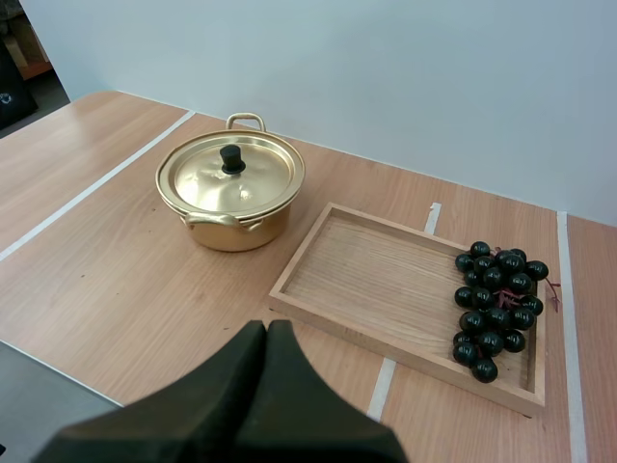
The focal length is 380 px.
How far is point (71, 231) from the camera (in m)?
0.460
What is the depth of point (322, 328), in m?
0.374
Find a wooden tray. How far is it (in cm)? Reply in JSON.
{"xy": [371, 280], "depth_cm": 41.3}
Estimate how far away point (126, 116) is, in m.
0.657
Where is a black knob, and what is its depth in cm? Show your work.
Location: (234, 164)
Edge pixels: (231, 144), (234, 174)
Size in the image = √((234 − 231)² + (174 − 144)²) = 30 px
Actual size ≈ 3.3 cm
Distance = focal length × actual size ÷ size in the image = 380 × 3.3 ÷ 30 = 41.8 cm
